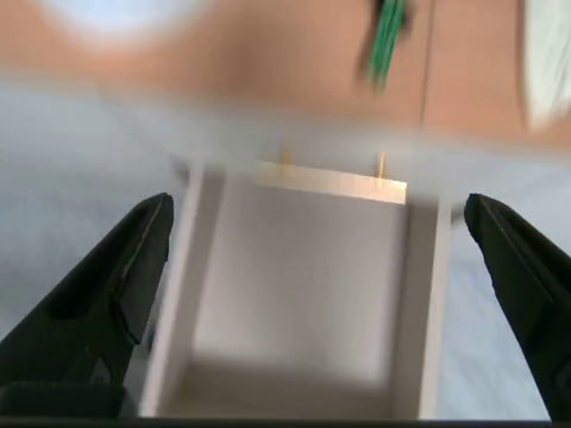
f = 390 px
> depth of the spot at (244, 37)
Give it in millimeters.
Close to 257 mm.
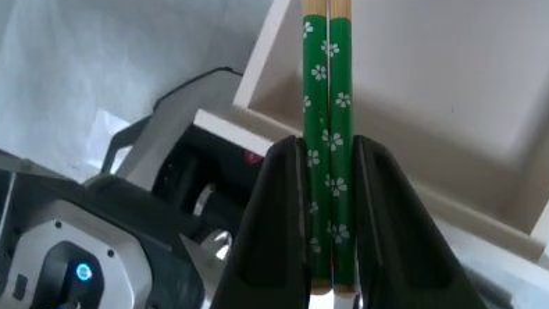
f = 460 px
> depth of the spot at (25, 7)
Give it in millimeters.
Close to 1171 mm.
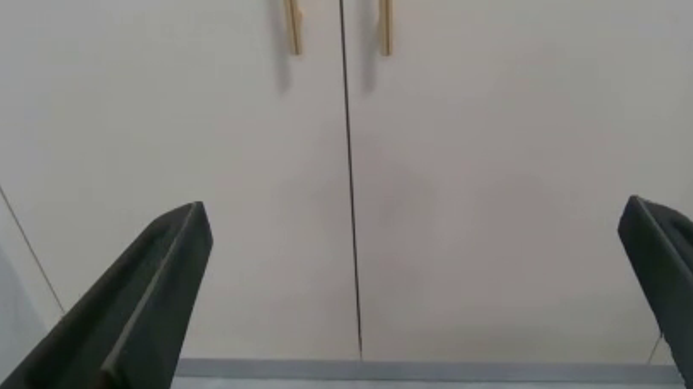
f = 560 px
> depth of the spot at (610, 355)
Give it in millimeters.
Close to 674 mm.
